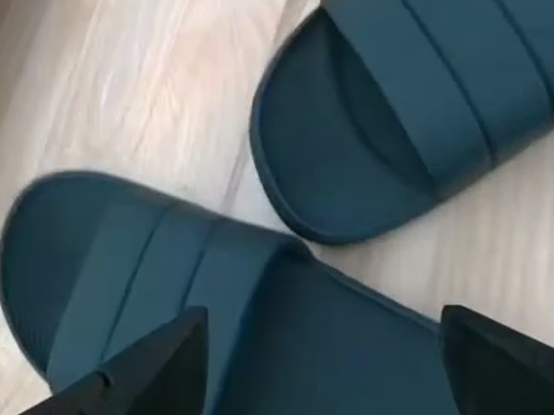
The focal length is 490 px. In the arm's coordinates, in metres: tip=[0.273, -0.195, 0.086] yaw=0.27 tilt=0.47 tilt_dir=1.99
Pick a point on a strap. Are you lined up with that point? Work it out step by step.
Strap: pixel (372, 15)
Going straight down, the gripper lands at: (323, 311)
Gap right in the image ≈ 0.018 m
Gap up in the image ≈ 0.100 m
Image right, in the arm's axes = (cos(yaw), sin(yaw)) = (cos(0.27), sin(0.27)) = (0.964, 0.267)
Image up, in the arm's axes = (-sin(yaw), cos(yaw)) = (-0.267, 0.964)
Move = gap right · image right + gap up · image up = 0.018 · (0.964, 0.267) + 0.100 · (-0.267, 0.964) = (-0.009, 0.101) m
New position = tip + move = (0.273, -0.195) + (-0.009, 0.101) = (0.264, -0.094) m
Distance to move = √((-0.009)² + 0.101²) = 0.101 m
Lined up (within 0.02 m)? 0.101 ≥ 0.02, so no
